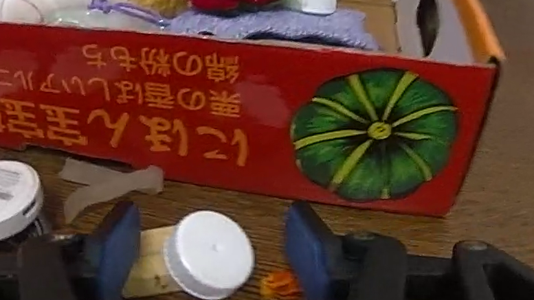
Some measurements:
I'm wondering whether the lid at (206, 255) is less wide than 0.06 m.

yes

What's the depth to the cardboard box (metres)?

0.170 m

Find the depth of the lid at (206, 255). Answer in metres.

0.159 m

